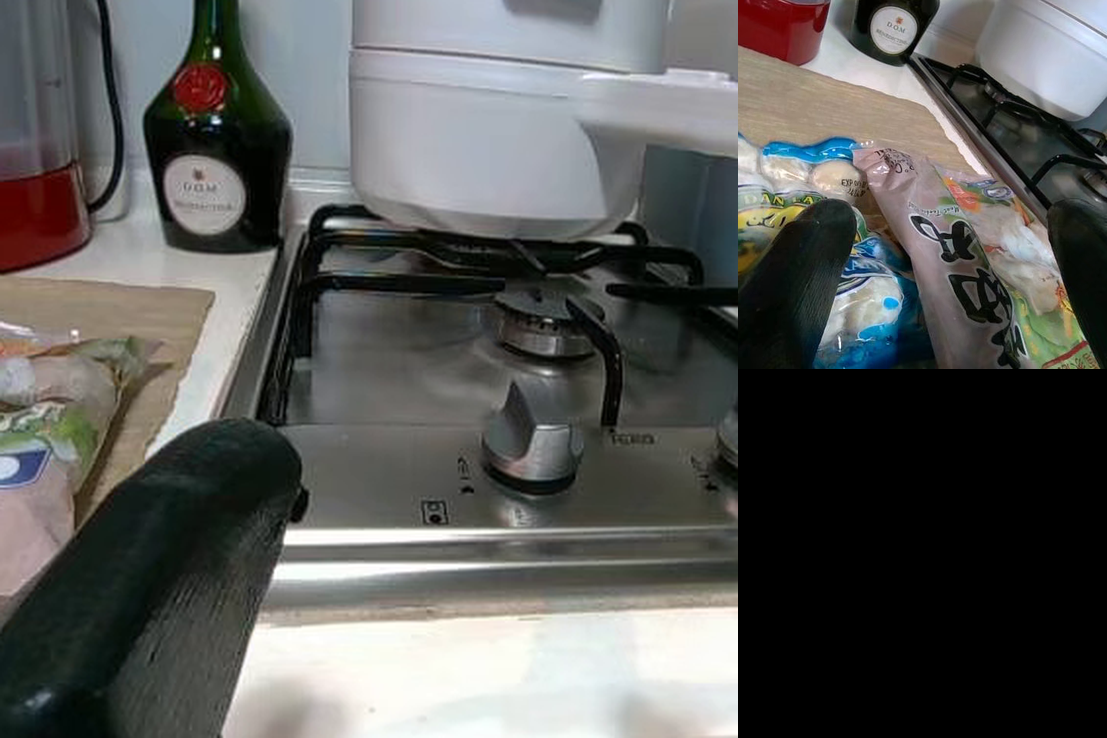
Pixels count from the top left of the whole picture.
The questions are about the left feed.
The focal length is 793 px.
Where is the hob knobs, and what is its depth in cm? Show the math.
Pixel: (533, 445)
Edge pixels: (488, 419), (580, 460)
Apparent size = √((580 - 488)² + (460 - 419)²) = 101 px
Real size ≈ 3.2 cm
Distance = focal length · real size / apparent size = 793 · 3.2 / 101 = 25.1 cm
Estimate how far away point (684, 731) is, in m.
0.18
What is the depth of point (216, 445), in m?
0.09
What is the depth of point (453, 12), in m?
0.41
